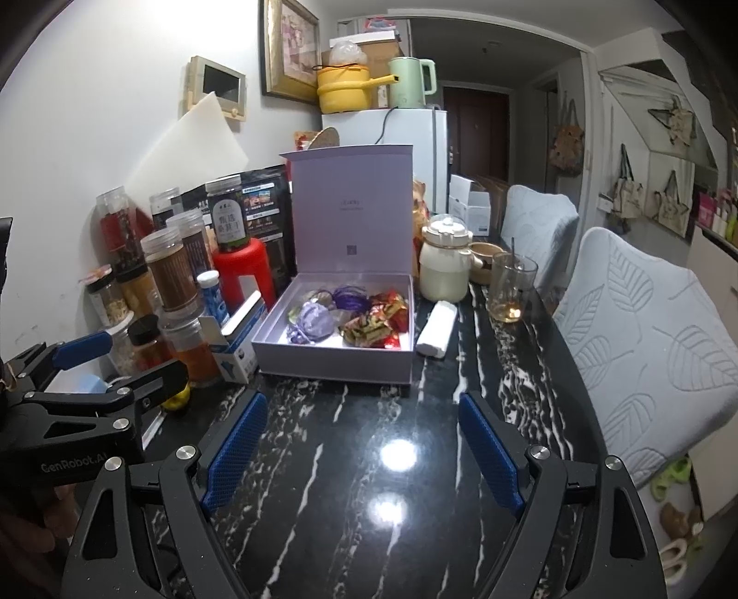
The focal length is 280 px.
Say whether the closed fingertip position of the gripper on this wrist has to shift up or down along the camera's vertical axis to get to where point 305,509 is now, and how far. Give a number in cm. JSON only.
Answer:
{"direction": "down", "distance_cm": 15.6}

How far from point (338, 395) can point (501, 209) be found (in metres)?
1.022

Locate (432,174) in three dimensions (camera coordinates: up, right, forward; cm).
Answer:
(56.0, 27.8, 101.7)

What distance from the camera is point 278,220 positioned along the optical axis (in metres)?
0.508

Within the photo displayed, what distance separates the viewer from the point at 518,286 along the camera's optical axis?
0.423 metres

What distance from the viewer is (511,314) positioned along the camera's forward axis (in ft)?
1.505

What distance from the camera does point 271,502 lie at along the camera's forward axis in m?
0.233

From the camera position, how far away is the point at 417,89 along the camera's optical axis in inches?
33.30

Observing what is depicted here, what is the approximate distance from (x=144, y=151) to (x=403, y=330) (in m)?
0.592

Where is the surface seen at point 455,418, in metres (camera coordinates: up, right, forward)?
(-0.126, 0.112, 0.316)

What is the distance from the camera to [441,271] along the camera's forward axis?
0.482m

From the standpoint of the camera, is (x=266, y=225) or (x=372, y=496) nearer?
(x=372, y=496)

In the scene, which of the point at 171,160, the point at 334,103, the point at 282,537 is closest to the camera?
the point at 282,537

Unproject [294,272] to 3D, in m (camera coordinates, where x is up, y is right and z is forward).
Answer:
(0.089, -0.142, 0.581)

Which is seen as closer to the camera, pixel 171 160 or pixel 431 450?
pixel 431 450

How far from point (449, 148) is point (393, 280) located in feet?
2.661

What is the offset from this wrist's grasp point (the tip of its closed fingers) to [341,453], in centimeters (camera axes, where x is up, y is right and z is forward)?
(-11.7, -2.5, 15.7)

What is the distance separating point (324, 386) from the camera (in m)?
0.375

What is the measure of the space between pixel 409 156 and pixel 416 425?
1.365ft

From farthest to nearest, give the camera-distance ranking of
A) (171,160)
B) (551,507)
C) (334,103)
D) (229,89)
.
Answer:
(334,103)
(229,89)
(171,160)
(551,507)

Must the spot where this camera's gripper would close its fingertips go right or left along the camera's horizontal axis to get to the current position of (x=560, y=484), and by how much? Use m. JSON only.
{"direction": "right", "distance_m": 0.057}

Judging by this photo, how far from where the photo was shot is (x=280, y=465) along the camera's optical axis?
272mm

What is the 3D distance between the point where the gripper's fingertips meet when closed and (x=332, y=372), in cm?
25.1

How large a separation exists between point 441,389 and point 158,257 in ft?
1.323

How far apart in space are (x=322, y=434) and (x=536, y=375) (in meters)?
0.313

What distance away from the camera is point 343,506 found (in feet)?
0.763

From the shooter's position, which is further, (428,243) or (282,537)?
(428,243)
